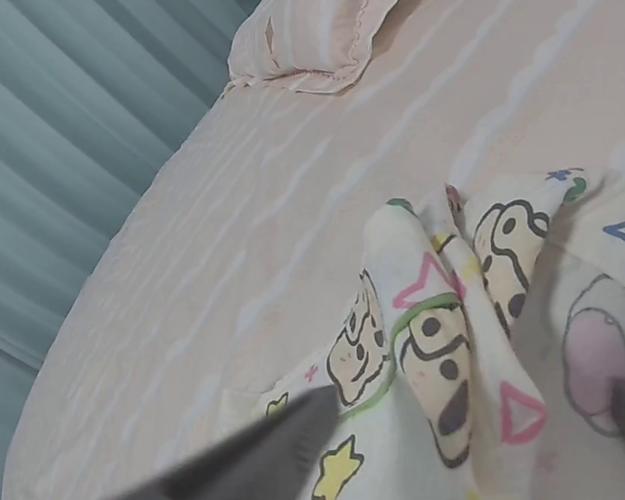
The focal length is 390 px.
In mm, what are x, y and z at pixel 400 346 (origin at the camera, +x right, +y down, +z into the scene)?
(22, 26, 99)

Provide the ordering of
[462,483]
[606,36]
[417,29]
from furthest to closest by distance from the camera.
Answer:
[417,29] > [606,36] > [462,483]

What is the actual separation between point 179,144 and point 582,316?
1.56 metres

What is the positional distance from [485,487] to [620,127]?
13.4 centimetres

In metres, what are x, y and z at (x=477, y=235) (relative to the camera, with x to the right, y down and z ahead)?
(0.049, -0.004, 0.109)

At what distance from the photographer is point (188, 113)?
1.46 metres

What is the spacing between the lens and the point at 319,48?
1.279 ft

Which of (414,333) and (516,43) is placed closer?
(414,333)

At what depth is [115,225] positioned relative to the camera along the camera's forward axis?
59.31 inches

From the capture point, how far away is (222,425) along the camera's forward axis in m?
0.22

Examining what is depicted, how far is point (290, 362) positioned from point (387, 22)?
36.3cm

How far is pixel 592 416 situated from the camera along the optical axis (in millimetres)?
81

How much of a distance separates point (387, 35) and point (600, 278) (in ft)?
1.15

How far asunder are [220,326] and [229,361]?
0.04 m

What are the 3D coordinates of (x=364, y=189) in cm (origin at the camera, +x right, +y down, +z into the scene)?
(2.9, -3.5, 22.4)

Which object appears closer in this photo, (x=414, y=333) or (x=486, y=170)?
(x=414, y=333)

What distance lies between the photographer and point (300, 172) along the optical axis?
1.019 feet

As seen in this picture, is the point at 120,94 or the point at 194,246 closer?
the point at 194,246

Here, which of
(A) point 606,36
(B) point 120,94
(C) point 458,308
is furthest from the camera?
(B) point 120,94

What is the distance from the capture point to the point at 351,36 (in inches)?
14.44

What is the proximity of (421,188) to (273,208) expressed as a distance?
0.503 ft

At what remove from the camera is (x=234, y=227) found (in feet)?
1.18

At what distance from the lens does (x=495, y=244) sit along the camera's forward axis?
0.10 m
